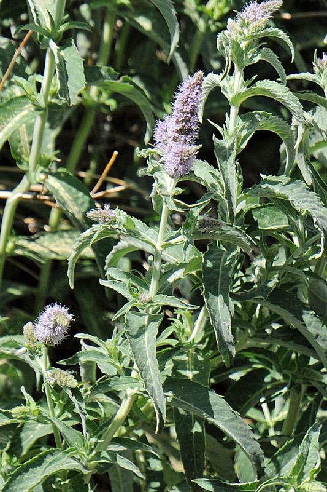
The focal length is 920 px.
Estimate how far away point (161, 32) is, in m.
0.536
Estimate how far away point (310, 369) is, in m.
0.461
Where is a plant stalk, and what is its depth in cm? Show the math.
Location: (293, 410)
Edges: (286, 435), (301, 384)
Size in the image = √((301 - 286)² + (435 - 384)²) = 53 px
True size ≈ 2.8 cm
Distance = focal length × true size / size in the image = 920 × 2.8 / 53 = 48.6 cm
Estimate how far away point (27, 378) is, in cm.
53.8
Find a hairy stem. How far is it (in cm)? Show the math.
Location: (50, 396)
Edges: (42, 347), (58, 448)
Size in the image = √((58 - 42)² + (448 - 347)²) = 102 px
True size ≈ 4.5 cm
Distance = focal length × true size / size in the image = 920 × 4.5 / 102 = 40.6 cm
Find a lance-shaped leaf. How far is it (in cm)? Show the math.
Location: (188, 419)
Edges: (190, 349), (191, 488)
Size in the image = √((191 - 190)² + (488 - 349)²) = 139 px
True size ≈ 6.6 cm
Distance = focal length × true size / size in the image = 920 × 6.6 / 139 = 43.7 cm
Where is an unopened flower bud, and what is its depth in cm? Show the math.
Location: (62, 378)
Edges: (48, 374), (78, 383)
Size in the image = √((78 - 48)² + (383 - 374)²) = 31 px
True size ≈ 1.3 cm
Distance = focal length × true size / size in the image = 920 × 1.3 / 31 = 38.6 cm
